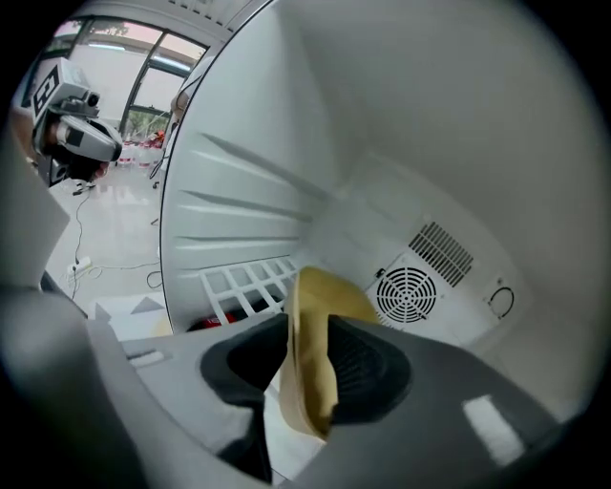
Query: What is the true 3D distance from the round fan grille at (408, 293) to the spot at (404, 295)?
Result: 6 millimeters.
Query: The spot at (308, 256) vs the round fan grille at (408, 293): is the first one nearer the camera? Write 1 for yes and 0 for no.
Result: 0
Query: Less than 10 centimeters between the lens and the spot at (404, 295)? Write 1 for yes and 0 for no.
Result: 0
